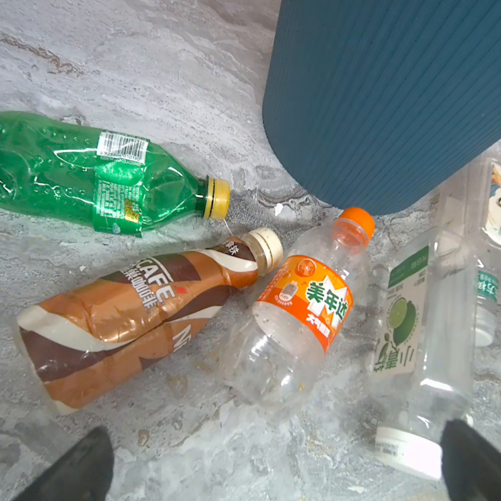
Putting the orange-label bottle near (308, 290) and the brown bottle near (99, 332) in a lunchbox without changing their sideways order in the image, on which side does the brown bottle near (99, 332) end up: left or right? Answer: Left.
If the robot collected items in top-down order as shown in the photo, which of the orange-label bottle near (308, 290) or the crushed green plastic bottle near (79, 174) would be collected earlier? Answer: The crushed green plastic bottle.
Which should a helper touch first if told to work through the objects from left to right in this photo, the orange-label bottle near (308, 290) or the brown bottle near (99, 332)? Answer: The brown bottle.
